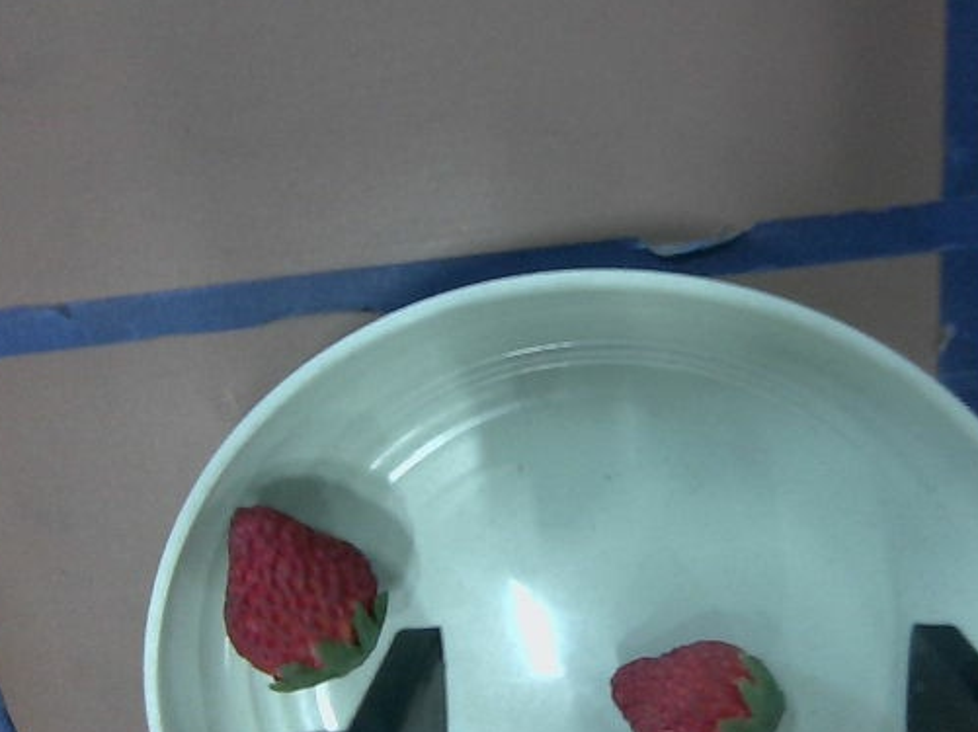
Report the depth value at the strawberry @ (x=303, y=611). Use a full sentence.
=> The strawberry @ (x=303, y=611) appears at a camera distance of 18.6 cm.
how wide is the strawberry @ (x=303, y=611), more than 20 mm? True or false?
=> True
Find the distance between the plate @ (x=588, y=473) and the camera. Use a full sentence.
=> From where the picture was taken, the plate @ (x=588, y=473) is about 19.3 cm away.
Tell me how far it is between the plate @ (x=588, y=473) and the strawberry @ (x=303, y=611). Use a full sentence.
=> Taking depth into account, the plate @ (x=588, y=473) and the strawberry @ (x=303, y=611) are 6.5 cm apart.
